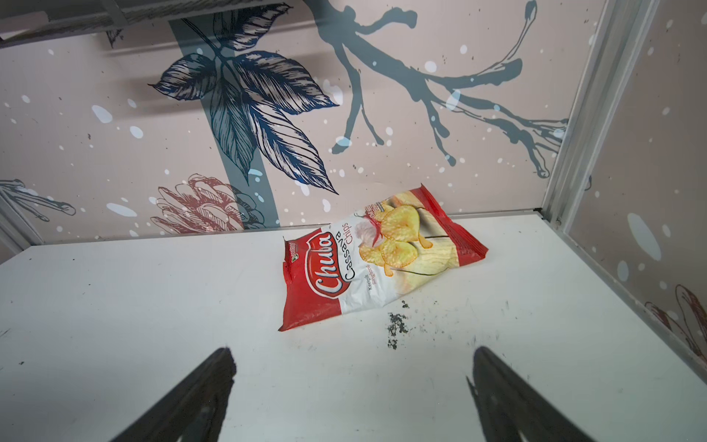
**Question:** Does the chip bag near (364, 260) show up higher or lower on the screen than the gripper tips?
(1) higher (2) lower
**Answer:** (1) higher

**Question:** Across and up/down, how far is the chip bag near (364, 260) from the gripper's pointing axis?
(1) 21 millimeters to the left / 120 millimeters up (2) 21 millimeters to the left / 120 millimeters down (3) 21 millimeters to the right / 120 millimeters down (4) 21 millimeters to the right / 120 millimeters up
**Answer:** (3) 21 millimeters to the right / 120 millimeters down

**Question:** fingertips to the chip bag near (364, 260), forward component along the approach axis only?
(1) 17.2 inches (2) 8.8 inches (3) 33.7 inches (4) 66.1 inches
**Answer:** (2) 8.8 inches

